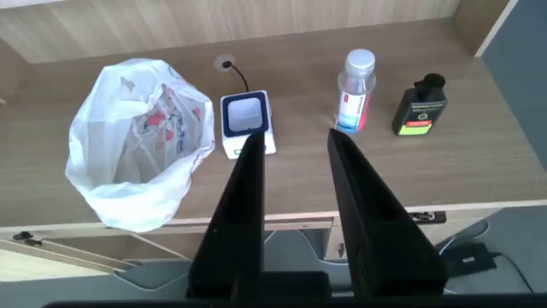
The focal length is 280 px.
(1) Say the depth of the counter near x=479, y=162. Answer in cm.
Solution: 50.5
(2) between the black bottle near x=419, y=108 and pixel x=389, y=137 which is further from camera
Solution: pixel x=389, y=137
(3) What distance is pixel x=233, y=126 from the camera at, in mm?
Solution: 520
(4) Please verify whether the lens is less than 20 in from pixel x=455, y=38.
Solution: no
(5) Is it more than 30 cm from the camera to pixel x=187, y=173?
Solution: yes
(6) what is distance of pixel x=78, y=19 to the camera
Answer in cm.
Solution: 66.6
